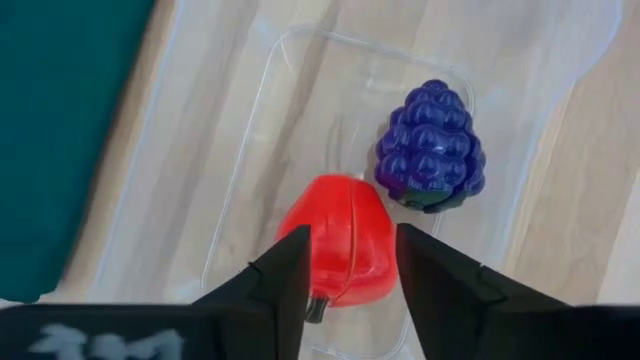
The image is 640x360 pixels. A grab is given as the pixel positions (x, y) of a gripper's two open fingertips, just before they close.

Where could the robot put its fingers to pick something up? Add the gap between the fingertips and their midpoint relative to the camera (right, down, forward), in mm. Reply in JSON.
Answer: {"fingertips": [[407, 72], [421, 223]], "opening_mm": 75, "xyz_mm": [46, -17, 160]}

